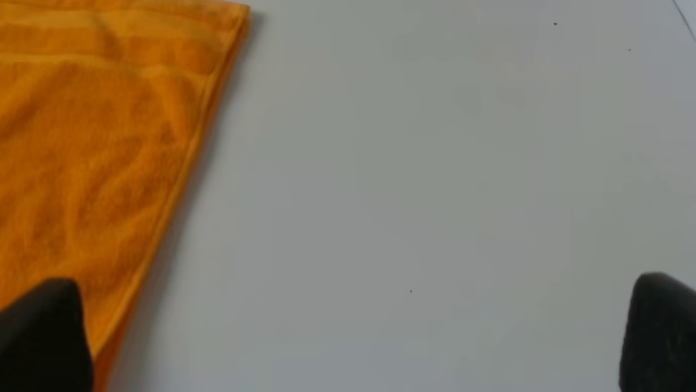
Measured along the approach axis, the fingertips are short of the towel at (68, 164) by 12.3 in.
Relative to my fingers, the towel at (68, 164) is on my left.
